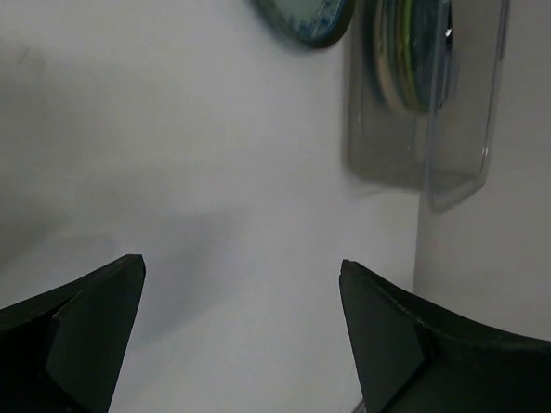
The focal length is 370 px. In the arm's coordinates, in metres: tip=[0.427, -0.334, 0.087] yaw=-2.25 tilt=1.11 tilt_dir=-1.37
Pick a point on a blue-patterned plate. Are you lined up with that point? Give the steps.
Blue-patterned plate: pixel (316, 23)
Going straight down, the gripper lands at: (141, 248)
Error right in the picture ~ 0.148 m
Error up in the picture ~ 0.156 m
Picture right, in the arm's axes = (cos(yaw), sin(yaw)) = (cos(-2.25), sin(-2.25)) = (-0.628, -0.778)
Picture up, in the arm's axes = (-sin(yaw), cos(yaw)) = (0.778, -0.628)
Move = error right * picture right + error up * picture up = 0.148 * (-0.628, -0.778) + 0.156 * (0.778, -0.628) = (0.028, -0.213) m
Goal = tip + move = (0.427, -0.334) + (0.028, -0.213) = (0.455, -0.547) m
Distance to move = sqrt(0.028**2 + (-0.213)**2) = 0.215 m
Lined up (within 0.02 m)? 0.215 >= 0.02, so no
